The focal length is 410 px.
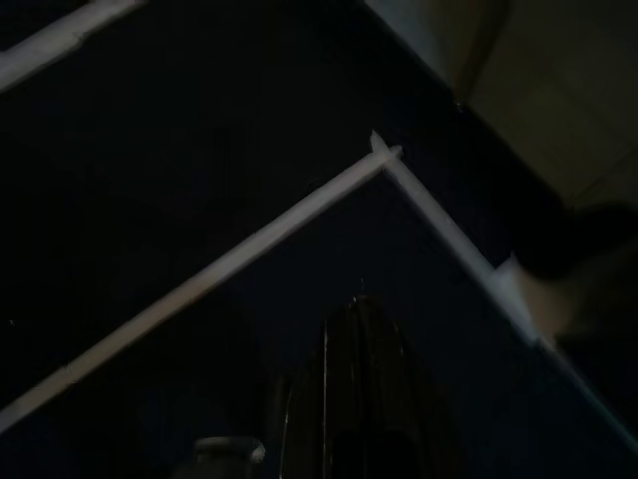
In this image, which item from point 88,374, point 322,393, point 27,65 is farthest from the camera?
point 27,65

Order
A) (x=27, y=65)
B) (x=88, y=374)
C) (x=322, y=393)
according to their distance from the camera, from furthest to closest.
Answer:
(x=27, y=65) > (x=88, y=374) > (x=322, y=393)

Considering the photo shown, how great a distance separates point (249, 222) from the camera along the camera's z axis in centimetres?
68.1

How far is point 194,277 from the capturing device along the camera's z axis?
0.660 meters

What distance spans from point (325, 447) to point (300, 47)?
828 mm

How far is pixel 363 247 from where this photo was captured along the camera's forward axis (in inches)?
25.58

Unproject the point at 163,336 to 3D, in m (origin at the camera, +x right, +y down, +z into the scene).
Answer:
(-0.246, 0.161, 0.639)

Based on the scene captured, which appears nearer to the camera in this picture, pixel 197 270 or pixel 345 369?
pixel 345 369

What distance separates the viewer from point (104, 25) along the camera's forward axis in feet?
2.650

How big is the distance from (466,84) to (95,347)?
30.27 inches

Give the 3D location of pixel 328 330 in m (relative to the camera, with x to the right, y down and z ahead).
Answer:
(0.002, 0.022, 0.093)

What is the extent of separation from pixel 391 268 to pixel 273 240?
0.195 m

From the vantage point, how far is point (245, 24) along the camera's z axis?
2.654 feet

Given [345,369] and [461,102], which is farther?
[461,102]

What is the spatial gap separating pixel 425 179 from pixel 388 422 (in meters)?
0.642

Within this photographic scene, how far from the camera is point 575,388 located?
0.584 metres

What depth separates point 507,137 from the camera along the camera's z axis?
2.337 ft

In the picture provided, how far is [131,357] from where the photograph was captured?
0.634m

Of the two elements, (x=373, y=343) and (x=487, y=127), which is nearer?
(x=373, y=343)

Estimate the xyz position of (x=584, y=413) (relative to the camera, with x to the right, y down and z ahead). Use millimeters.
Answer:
(379, 254, 575)

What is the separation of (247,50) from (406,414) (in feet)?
2.747

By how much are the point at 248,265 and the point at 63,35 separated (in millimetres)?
617

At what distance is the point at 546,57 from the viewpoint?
29.71 inches
